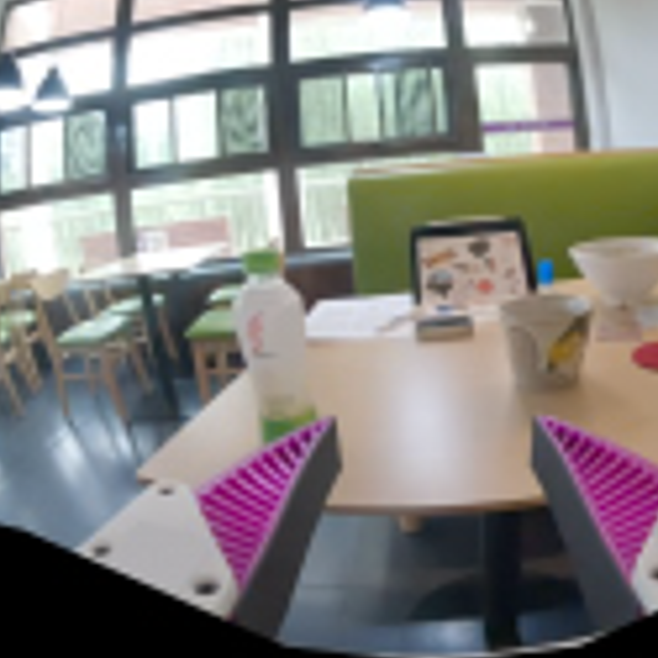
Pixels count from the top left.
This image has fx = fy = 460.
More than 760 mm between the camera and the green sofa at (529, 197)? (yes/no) Yes
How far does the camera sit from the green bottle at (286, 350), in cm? Its depth is about 37.8 cm.
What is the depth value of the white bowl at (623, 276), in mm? It's about 611 mm away.
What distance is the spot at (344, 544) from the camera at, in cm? Roughly 136.3 cm.
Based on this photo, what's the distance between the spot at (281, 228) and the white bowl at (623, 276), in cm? Somewhere around 296.5 cm.
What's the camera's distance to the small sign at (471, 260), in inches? Approximately 35.4 in.
